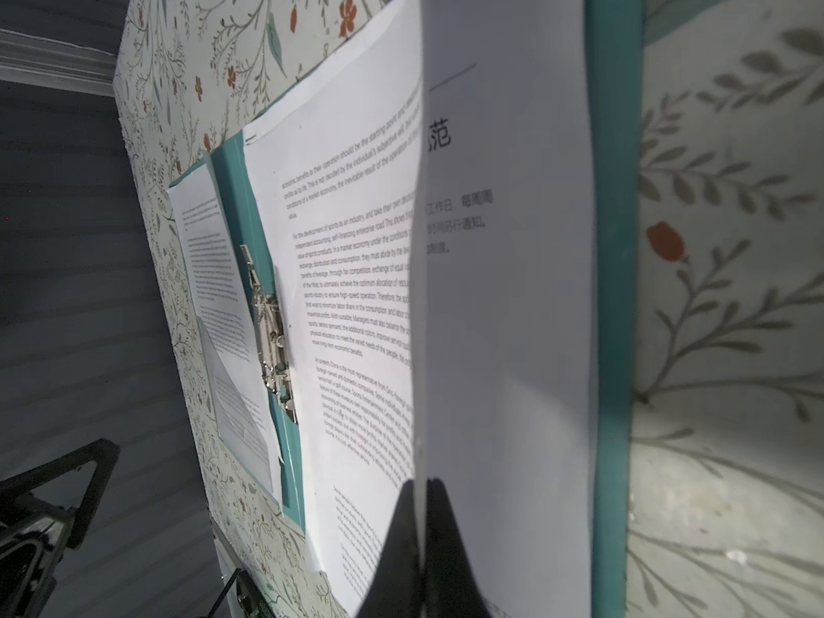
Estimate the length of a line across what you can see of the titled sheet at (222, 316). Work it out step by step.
Real size ≈ 30.2 cm
Endpoints: (191, 172), (258, 481)
Apparent size = √((258 − 191)² + (481 − 172)²) = 316 px
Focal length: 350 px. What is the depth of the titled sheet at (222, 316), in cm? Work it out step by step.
Distance from the camera = focal length × real size ÷ apparent size = 350 × 30.2 ÷ 316 = 33.4 cm
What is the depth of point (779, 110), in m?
0.07
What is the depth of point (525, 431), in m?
0.12
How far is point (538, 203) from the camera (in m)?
0.10
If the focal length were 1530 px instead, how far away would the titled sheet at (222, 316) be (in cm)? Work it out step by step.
Distance from the camera = focal length × real size ÷ apparent size = 1530 × 30.2 ÷ 316 = 146.2 cm
